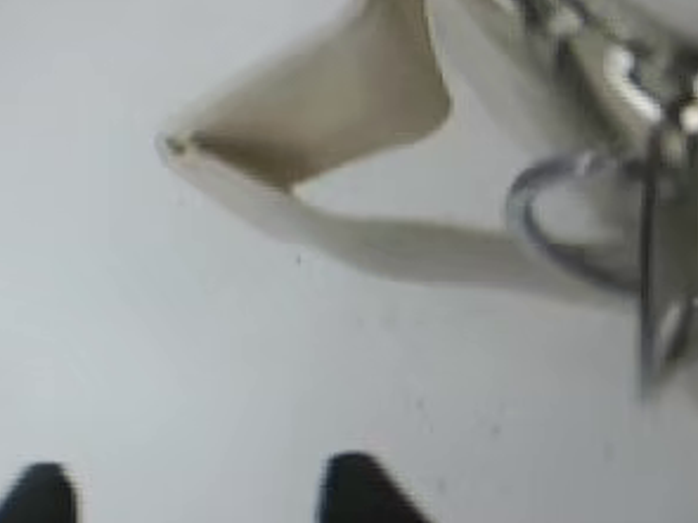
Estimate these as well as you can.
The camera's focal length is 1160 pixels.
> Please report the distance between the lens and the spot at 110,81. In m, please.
Seen from the camera, the spot at 110,81 lies at a depth of 0.256m.
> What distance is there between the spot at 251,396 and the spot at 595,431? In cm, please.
Measured point to point, the spot at 251,396 and the spot at 595,431 are 6.4cm apart.
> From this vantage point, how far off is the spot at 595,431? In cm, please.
The depth of the spot at 595,431 is 20.4cm.
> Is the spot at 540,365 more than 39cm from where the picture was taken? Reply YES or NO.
NO
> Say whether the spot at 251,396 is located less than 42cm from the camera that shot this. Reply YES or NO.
YES
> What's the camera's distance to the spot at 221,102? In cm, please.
The z-distance from the camera to the spot at 221,102 is 24.0cm.
